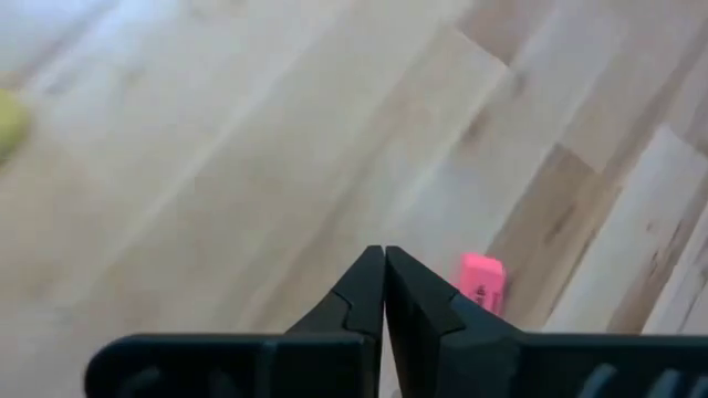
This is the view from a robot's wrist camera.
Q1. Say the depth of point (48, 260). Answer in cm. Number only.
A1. 15.0

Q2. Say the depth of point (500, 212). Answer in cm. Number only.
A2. 17.7

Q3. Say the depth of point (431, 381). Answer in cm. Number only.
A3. 6.2

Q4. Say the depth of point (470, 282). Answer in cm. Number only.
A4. 16.8

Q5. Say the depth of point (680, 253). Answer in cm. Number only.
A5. 18.4

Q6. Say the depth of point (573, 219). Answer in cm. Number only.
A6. 18.1

